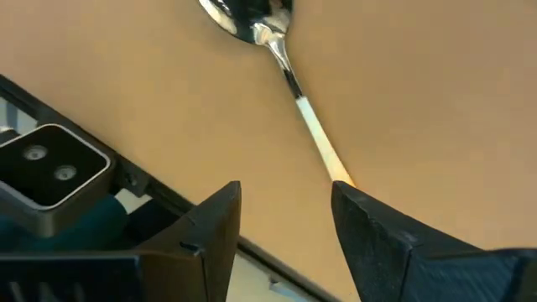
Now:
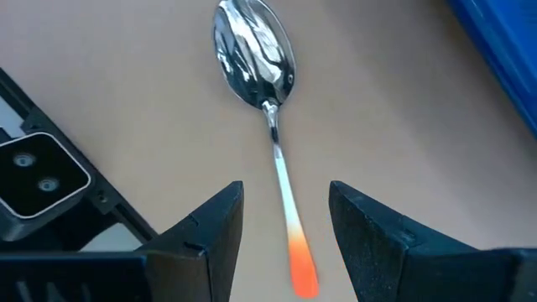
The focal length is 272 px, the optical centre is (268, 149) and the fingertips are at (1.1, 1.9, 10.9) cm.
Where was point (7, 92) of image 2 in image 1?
[12, 96]
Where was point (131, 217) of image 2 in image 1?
[164, 195]
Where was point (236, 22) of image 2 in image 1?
out of view
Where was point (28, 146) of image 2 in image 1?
[37, 139]
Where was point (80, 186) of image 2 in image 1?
[99, 170]
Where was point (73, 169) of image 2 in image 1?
[90, 155]
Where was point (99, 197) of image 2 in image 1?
[127, 181]
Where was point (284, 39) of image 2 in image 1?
out of view
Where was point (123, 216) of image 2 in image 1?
[157, 196]
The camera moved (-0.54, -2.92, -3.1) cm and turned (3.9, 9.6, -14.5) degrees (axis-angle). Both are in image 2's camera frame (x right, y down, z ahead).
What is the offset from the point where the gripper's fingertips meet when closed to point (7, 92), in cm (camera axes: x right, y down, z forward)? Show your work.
Same point in image 1: (12, 96)
Lens distortion: small
With the camera's turn undone = (12, 96) rotated by (-3.9, -9.6, 14.5) degrees = (-58, 27)
Parallax in x = -58 − 7 = -65 px
Pixels from centre = -58 − 268 = -326 px
Depth = (focal length × move right − pixels from centre × move ahead) ÷ parallax = (272 × (-0.54) − (-326) × (-3.1)) ÷ (-65) = (-146.88 − 1010.6) ÷ (-65) = -1157.48 ÷ (-65) = 17.8 cm
Right of the camera ≈ -17.4 cm
Down from the camera ≈ -3.8 cm
Offset = (right, down, depth) − fingertips = (-17.4, -3.8, 17.8) − (1.1, 1.9, 10.9) = (-18.5, -5.7, 6.9) cm
Would closing now pinch that exact spot? no
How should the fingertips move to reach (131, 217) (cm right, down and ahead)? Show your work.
Same point in image 1: (164, 195)
Lens distortion: small
With the camera's turn undone = (164, 195) rotated by (-3.9, -9.6, 14.5) degrees = (95, 182)
Parallax in x = 95 − 131 = -36 px
Pixels from centre = 95 − 268 = -173 px
Depth = (focal length × move right − pixels from centre × move ahead) ÷ parallax = (272 × (-0.54) − (-173) × (-3.1)) ÷ (-36) = (-146.88 − 536.3) ÷ (-36) = -683.18 ÷ (-36) = 19.0 cm
Right of the camera = (x − centre x) × depth ÷ focal length = (131 − 268) × 19.0 ÷ 272 = -9.6 cm
Down from the camera = (y − centre y) × depth ÷ focal length = (217 − 149) × 19.0 ÷ 272 = 4.8 cm
Offset = (right, down, depth) − fingertips = (-9.6, 4.8, 19.0) − (1.1, 1.9, 10.9) = (-10.7, 2.9, 8.1) cm
Would closing now pinch that exact spot? no
